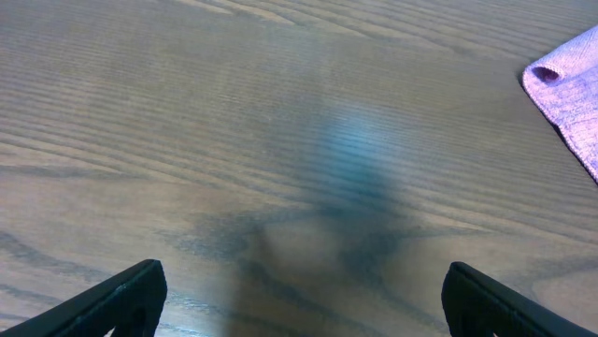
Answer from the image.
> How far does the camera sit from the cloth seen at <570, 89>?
28.3 cm
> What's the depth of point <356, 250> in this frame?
20.5 cm
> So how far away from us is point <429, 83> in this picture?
27.8 cm
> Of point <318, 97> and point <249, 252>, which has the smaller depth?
Point <249, 252>
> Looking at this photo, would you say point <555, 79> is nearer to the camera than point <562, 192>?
Nope
